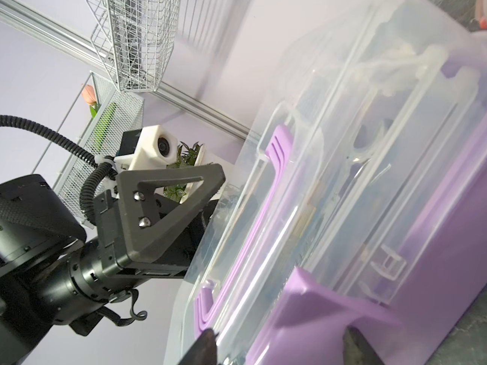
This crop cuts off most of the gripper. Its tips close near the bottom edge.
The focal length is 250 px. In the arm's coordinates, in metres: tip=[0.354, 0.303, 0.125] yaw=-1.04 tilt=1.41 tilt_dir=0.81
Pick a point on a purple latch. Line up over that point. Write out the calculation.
Purple latch: pixel (275, 154)
Going straight down, the gripper lands at: (278, 346)
Gap right in the image: about 0.014 m
Gap up in the image: about 0.091 m
Image right, in the arm's axes = (cos(yaw), sin(yaw)) = (cos(-1.04), sin(-1.04)) = (0.506, -0.862)
Image up, in the arm's axes = (-sin(yaw), cos(yaw)) = (0.862, 0.506)
Move = gap right * image right + gap up * image up = 0.014 * (0.506, -0.862) + 0.091 * (0.862, 0.506) = (0.086, 0.034) m
New position = tip + move = (0.354, 0.303) + (0.086, 0.034) = (0.440, 0.337) m
Length of the move = sqrt(0.086^2 + 0.034^2) = 0.092 m
Lined up already (within 0.02 m)? 0.092 >= 0.02, so no
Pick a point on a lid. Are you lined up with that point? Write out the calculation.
Lid: pixel (363, 141)
Going straight down, the gripper lands at: (278, 346)
Gap right in the image: about 0.059 m
Gap up in the image: about 0.053 m
Image right, in the arm's axes = (cos(yaw), sin(yaw)) = (cos(-1.04), sin(-1.04)) = (0.506, -0.862)
Image up, in the arm's axes = (-sin(yaw), cos(yaw)) = (0.862, 0.506)
Move = gap right * image right + gap up * image up = 0.059 * (0.506, -0.862) + 0.053 * (0.862, 0.506) = (0.076, -0.024) m
New position = tip + move = (0.354, 0.303) + (0.076, -0.024) = (0.430, 0.279) m
Length of the move = sqrt(0.076^2 + (-0.024)^2) = 0.080 m
Lined up (within 0.02 m)? 0.080 >= 0.02, so no
